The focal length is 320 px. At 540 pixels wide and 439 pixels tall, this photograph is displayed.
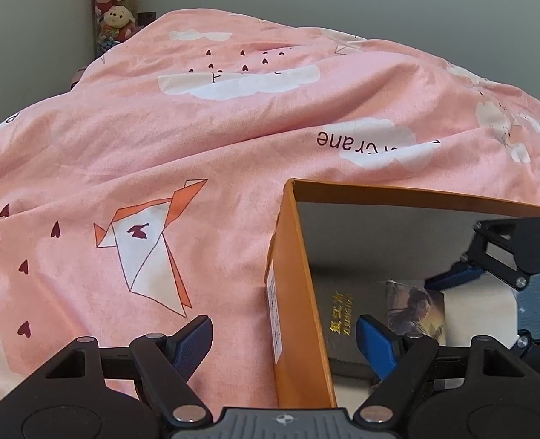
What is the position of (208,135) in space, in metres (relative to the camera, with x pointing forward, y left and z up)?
(0.311, 0.062, 0.085)

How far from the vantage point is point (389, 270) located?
0.820 feet

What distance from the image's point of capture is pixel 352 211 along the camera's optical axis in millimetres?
202

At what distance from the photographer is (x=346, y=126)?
0.37 m

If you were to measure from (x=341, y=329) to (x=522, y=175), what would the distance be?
18.57 inches

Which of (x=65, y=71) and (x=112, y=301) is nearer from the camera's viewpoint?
(x=112, y=301)

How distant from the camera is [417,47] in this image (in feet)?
5.15

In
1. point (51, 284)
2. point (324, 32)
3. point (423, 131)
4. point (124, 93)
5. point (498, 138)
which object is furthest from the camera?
point (324, 32)

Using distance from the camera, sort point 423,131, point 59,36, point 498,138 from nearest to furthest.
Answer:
point 423,131 < point 498,138 < point 59,36

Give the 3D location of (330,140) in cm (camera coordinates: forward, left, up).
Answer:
(36.1, -7.0, 9.3)

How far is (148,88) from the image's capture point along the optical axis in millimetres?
369

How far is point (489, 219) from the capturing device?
0.22 m

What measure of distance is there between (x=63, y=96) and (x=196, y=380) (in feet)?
1.19

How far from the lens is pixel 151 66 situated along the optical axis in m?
0.50

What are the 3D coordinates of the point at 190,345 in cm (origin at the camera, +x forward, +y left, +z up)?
(11.0, 3.0, -4.7)

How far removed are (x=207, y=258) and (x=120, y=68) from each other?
0.44 m

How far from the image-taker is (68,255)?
0.22 m

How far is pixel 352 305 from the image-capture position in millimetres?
221

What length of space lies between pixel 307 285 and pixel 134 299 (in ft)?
0.46

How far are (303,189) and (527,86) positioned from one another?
2.44 metres

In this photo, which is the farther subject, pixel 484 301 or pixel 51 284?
pixel 484 301

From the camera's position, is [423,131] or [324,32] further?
[324,32]

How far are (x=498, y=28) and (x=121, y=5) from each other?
2.23m
